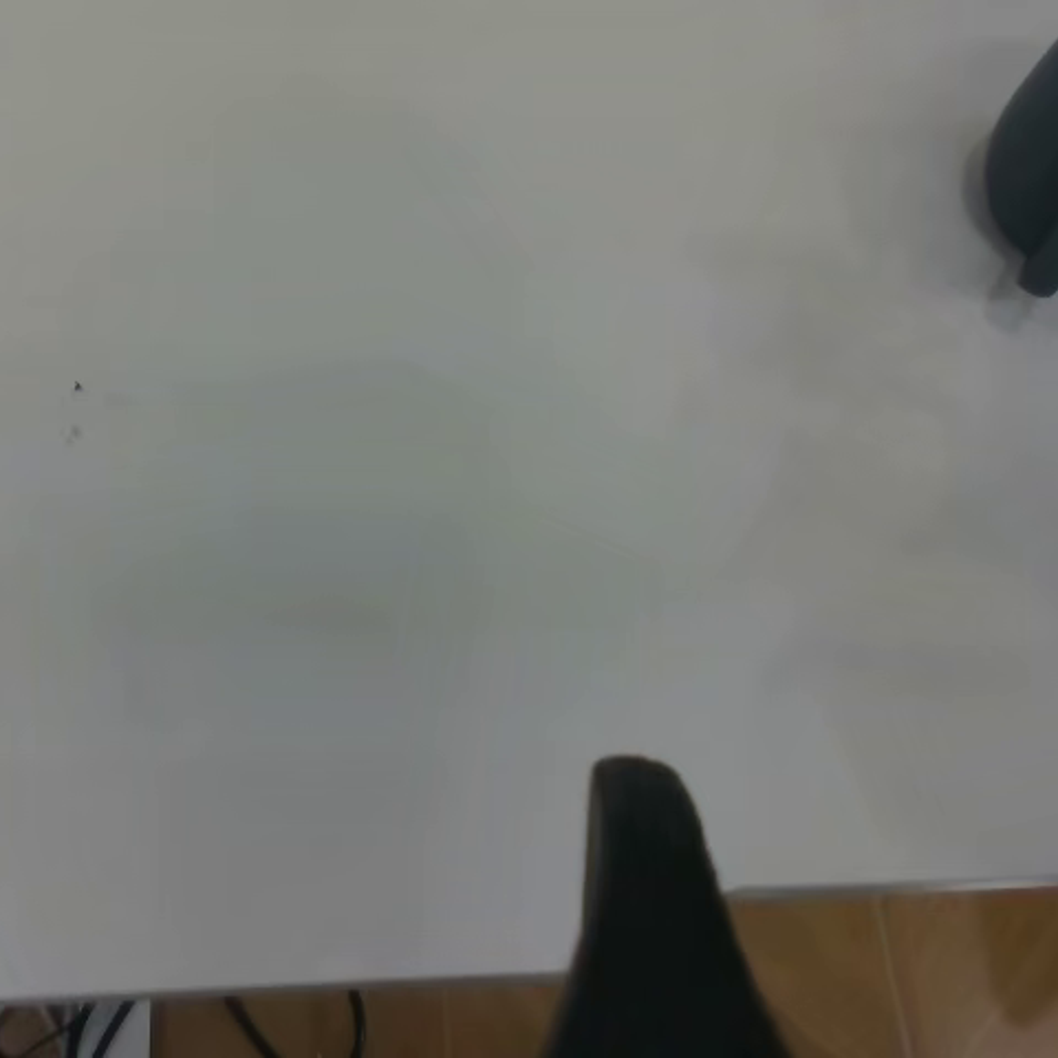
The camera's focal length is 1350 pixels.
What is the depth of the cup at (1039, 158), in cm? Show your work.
Physical span ≈ 9.2 cm
Endpoints: (1039, 60), (1039, 296)
Apparent span = 296 - 60 = 236 px
Depth = focal length · physical span / apparent span = 1350 · 9.2 / 236 = 52.6 cm
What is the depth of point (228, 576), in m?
0.50
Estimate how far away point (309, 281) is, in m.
0.55
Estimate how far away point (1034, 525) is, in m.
0.52
